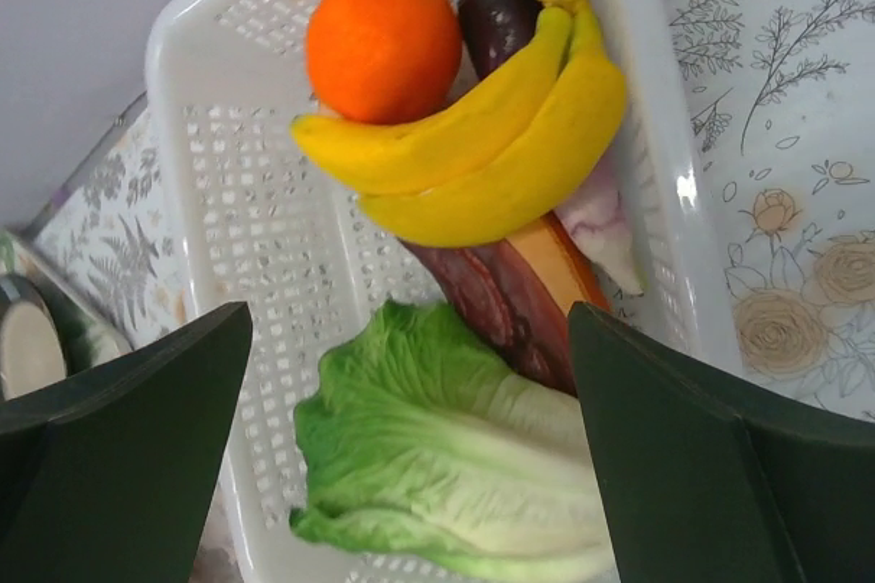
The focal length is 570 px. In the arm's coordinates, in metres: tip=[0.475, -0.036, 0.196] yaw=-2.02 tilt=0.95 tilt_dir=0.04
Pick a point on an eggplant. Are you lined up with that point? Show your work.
Eggplant: pixel (497, 6)
Where the gripper would land if lowered straight down: (577, 266)
Gap right in the image ≈ -0.026 m
Gap up in the image ≈ 0.116 m
Image right, in the arm's axes = (cos(yaw), sin(yaw)) = (cos(-2.02), sin(-2.02)) = (-0.434, -0.901)
Image up, in the arm's axes = (-sin(yaw), cos(yaw)) = (0.901, -0.434)
Move = gap right × image right + gap up × image up = -0.026 × (-0.434, -0.901) + 0.116 × (0.901, -0.434) = (0.116, -0.027) m
Target = tip + move = (0.475, -0.036) + (0.116, -0.027) = (0.591, -0.063) m
Distance to move = √(0.116² + (-0.027)²) = 0.119 m
Lined up (within 0.02 m)? 0.119 ≥ 0.02, so no
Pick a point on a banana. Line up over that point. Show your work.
Banana: pixel (500, 150)
Where the gripper would land if lowered straight down: (577, 266)
Gap right in the image ≈ -0.008 m
Gap up in the image ≈ 0.049 m
Image right, in the arm's axes = (cos(yaw), sin(yaw)) = (cos(-2.02), sin(-2.02)) = (-0.434, -0.901)
Image up, in the arm's axes = (-sin(yaw), cos(yaw)) = (0.901, -0.434)
Move = gap right × image right + gap up × image up = -0.008 × (-0.434, -0.901) + 0.049 × (0.901, -0.434) = (0.048, -0.014) m
Target = tip + move = (0.475, -0.036) + (0.048, -0.014) = (0.523, -0.050) m
Distance to move = √(0.048² + (-0.014)²) = 0.050 m
Lined up already (within 0.02 m)? 0.050 ≥ 0.02, so no
